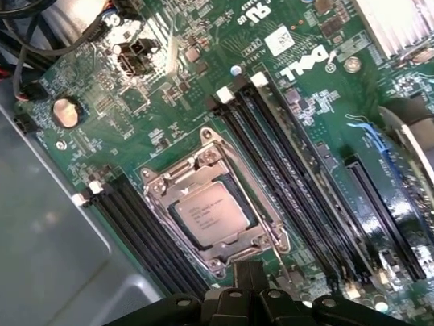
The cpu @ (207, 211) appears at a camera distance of 21.6 centimeters.
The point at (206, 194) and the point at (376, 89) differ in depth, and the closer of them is the point at (376, 89).
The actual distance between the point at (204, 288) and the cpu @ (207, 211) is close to 7.3 centimeters.
